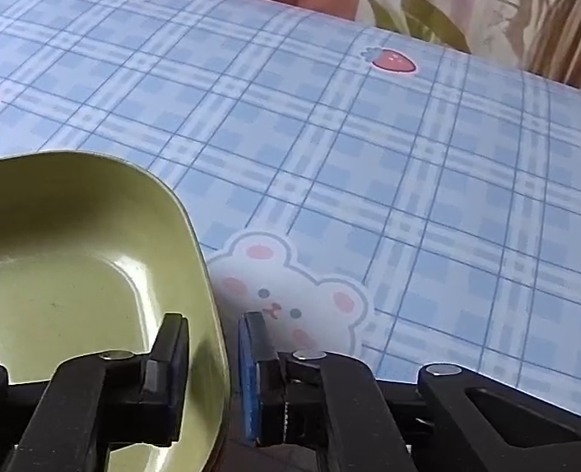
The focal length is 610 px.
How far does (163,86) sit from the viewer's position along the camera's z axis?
0.304 m

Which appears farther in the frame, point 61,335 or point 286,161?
point 286,161

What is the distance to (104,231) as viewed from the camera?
19.2 cm

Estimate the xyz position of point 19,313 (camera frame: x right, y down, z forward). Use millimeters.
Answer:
(-85, 26, 181)

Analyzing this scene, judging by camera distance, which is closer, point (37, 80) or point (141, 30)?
point (37, 80)

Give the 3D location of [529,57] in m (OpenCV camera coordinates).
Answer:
(0.185, -0.130, 0.429)

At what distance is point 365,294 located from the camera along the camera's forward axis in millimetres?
237

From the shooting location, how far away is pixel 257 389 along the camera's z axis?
0.103 meters

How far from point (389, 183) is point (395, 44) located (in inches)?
4.87

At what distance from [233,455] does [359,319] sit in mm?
70

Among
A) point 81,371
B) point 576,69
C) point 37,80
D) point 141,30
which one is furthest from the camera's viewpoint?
point 576,69

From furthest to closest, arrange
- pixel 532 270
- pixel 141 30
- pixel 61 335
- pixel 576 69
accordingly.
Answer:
pixel 576 69 > pixel 141 30 > pixel 532 270 > pixel 61 335

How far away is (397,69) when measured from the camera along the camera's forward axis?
0.334 m

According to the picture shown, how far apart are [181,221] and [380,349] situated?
0.094 metres

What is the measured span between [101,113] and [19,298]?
0.431 ft

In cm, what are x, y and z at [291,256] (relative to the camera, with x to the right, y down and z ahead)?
(0.1, 0.8, 24.6)

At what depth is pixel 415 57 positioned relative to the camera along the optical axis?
13.64 inches

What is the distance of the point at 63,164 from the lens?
0.188 m

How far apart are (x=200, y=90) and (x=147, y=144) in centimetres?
4.7

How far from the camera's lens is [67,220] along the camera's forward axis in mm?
192

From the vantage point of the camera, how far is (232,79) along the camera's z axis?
31.2 cm

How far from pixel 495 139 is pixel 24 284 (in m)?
0.232

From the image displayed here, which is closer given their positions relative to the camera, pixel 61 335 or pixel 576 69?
pixel 61 335
